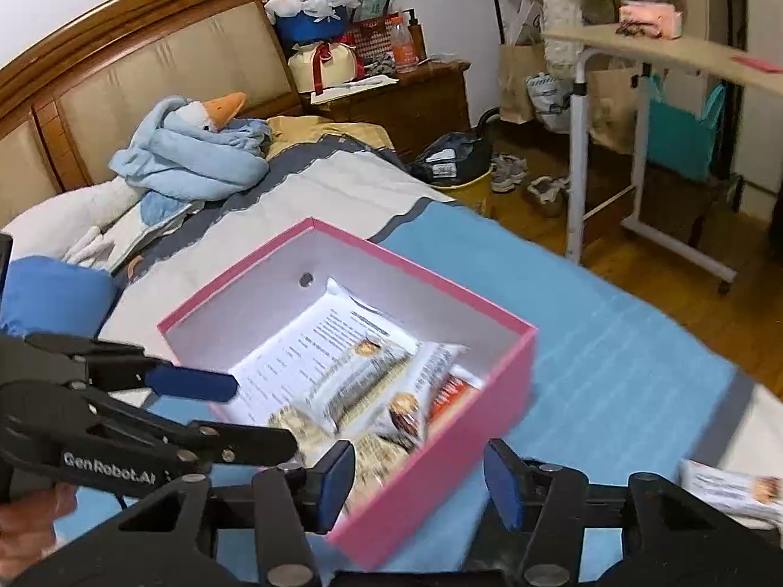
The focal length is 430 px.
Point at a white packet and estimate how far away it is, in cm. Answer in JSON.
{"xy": [399, 422], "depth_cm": 32.2}
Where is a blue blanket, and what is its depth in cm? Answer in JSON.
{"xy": [182, 161], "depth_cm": 74.3}
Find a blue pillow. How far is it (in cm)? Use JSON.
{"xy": [45, 296], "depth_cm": 52.8}
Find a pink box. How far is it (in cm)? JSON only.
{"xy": [260, 293], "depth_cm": 45.5}
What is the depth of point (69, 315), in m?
0.555
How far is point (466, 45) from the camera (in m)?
1.384
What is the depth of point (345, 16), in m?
0.966
